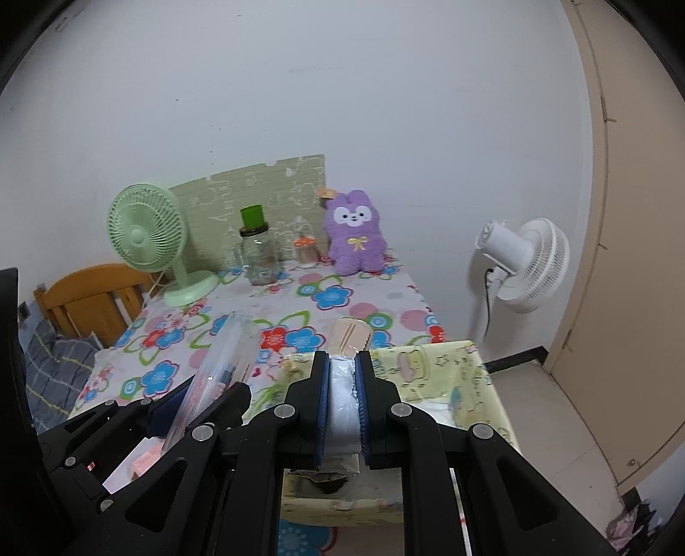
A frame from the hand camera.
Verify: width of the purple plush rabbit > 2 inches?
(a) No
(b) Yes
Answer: (b) Yes
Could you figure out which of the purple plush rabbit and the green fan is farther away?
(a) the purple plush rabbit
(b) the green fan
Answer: (a) the purple plush rabbit
